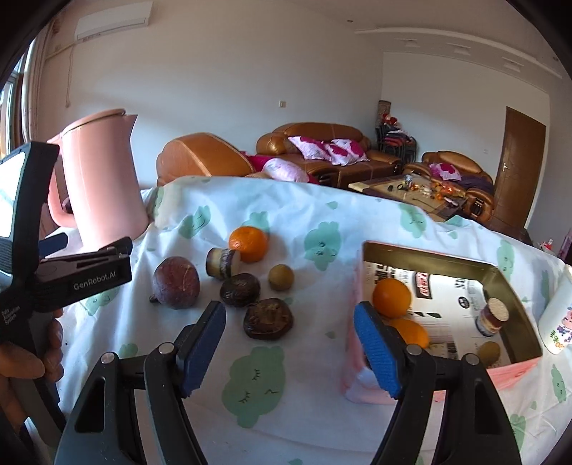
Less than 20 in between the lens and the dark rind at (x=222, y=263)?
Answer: yep
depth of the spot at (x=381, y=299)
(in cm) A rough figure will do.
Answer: 19 cm
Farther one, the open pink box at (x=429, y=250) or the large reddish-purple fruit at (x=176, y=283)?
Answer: the open pink box
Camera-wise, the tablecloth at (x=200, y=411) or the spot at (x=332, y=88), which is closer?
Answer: the tablecloth at (x=200, y=411)
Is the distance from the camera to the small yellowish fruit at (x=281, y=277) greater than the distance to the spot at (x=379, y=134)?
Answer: nope
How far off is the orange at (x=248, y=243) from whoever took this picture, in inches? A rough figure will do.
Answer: 10 in
